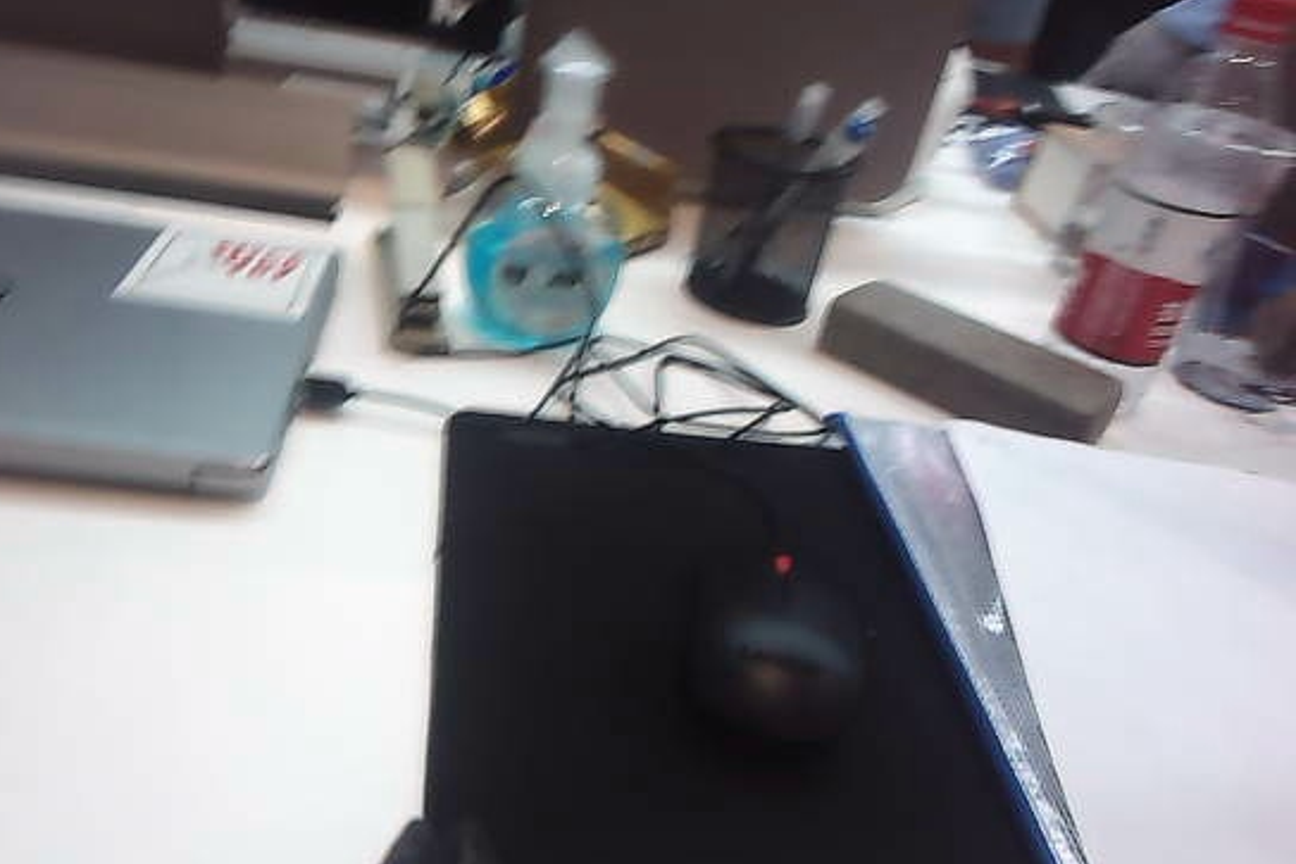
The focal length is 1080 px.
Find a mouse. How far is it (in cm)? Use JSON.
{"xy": [780, 646], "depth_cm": 37.1}
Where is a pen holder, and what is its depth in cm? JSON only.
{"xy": [768, 205], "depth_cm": 66.1}
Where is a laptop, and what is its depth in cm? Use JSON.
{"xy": [5, 341], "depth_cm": 47.8}
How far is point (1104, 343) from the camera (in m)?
0.63
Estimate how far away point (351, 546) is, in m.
0.43
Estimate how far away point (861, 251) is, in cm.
84.2
